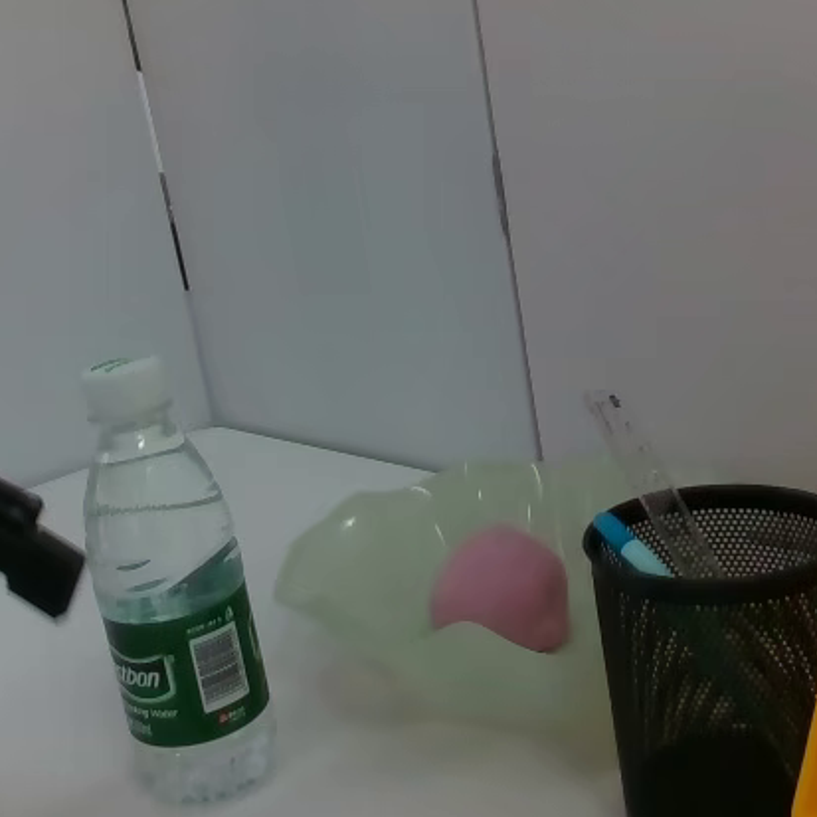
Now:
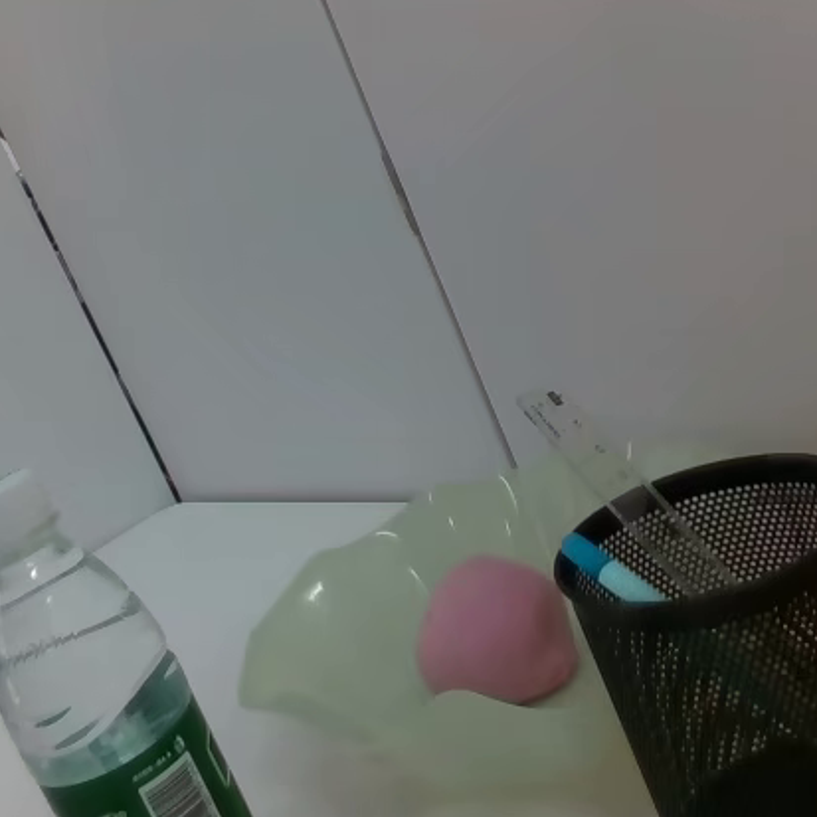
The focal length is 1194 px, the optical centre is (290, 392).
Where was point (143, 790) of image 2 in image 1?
[192, 642]
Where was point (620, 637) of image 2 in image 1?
[626, 601]
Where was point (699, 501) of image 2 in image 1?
[713, 513]
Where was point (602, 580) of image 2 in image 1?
[624, 553]
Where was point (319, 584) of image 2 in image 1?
[353, 519]
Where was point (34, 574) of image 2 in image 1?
[141, 445]
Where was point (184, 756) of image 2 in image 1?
[230, 624]
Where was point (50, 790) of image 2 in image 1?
[112, 624]
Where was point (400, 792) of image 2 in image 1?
[392, 705]
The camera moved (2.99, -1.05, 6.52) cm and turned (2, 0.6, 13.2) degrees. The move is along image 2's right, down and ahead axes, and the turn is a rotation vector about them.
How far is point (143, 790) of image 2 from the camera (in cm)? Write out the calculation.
Match in image 1: (192, 642)
Lens distortion: small
Without the rotation = (192, 642) rotated by (-2, -0.6, -13.2) degrees = (244, 703)
Disparity in x = 244 - 143 = 101 px
Pixels from centre = 244 - 290 = -46 px
Depth = (focal length × move right - pixels from centre × move ahead) / disparity = (1194 × 2.99 - (-46) × 6.52) / 101 = (3570.06 - (-299.92)) / 101 = 3869.98 / 101 = 38.3 cm
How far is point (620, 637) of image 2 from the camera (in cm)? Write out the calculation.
Match in image 1: (626, 601)
Lens distortion: small
Without the rotation = (626, 601) rotated by (-2, -0.6, -13.2) degrees = (658, 562)
Disparity in y = 562 - 637 = -75 px
Pixels from centre = 562 - 392 = 170 px
Depth = (focal length × move down - pixels from centre × move ahead) / disparity = (1194 × (-1.05) - 170 × 6.52) / (-75) = (-1253.7 - 1108.4) / (-75) = -2362.1 / (-75) = 31.5 cm
